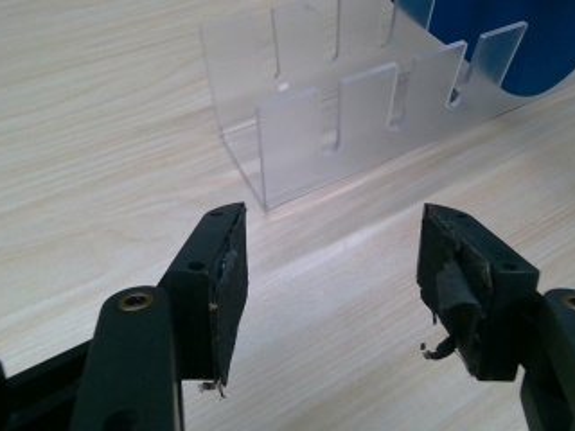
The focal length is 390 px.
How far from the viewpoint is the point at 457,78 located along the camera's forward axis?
205mm

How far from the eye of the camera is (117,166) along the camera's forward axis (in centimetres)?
22.4

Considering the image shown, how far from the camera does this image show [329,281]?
18.1 centimetres

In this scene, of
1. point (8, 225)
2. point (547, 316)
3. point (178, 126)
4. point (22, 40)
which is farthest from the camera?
point (22, 40)

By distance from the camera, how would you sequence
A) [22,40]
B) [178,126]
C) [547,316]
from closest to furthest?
[547,316] < [178,126] < [22,40]

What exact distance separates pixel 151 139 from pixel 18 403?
19.3 cm

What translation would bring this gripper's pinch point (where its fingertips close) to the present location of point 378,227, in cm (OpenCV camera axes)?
(3.2, 0.0, 8.6)

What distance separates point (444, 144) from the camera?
0.230 metres

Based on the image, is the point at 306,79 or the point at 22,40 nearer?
the point at 306,79

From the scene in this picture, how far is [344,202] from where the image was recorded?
0.208 m

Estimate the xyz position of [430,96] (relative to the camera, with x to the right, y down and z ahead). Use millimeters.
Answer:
(72, -60, 193)

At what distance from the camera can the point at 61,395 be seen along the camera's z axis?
6.5cm

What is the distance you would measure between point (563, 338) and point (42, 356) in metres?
0.182

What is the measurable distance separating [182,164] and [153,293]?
16.2 centimetres

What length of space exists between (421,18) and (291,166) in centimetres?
13.8

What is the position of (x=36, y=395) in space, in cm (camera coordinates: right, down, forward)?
(-4.1, 2.9, 6.4)

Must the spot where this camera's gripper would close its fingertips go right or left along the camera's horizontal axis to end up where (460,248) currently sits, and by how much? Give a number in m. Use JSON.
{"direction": "right", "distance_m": 0.024}

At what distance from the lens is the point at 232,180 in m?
0.217

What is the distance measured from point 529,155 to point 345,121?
0.126 meters

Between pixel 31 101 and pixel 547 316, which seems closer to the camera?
pixel 547 316

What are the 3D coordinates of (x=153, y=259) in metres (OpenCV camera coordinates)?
(-0.064, 0.021, 0.189)

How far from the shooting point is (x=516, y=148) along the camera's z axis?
8.95 inches

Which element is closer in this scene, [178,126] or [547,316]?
[547,316]

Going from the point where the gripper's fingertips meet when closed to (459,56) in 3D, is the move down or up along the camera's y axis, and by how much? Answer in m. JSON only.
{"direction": "up", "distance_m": 0.081}

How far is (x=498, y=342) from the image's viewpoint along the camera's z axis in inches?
2.89

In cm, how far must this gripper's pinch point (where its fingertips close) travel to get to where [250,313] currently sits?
7.8

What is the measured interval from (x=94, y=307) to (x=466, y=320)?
0.157 m
